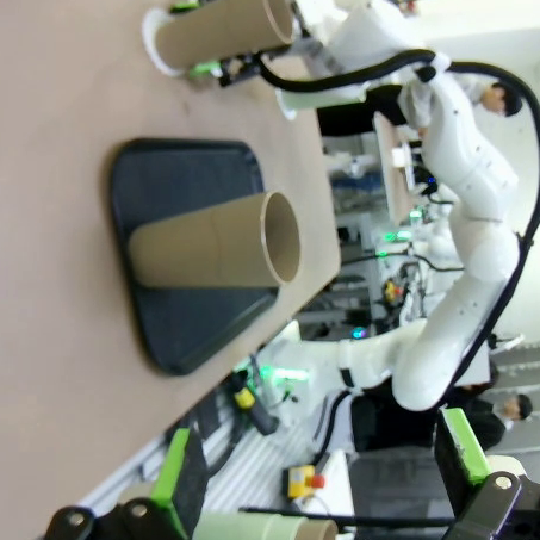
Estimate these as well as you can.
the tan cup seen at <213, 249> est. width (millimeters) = 74
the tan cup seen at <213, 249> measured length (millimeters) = 170
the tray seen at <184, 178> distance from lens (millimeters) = 517
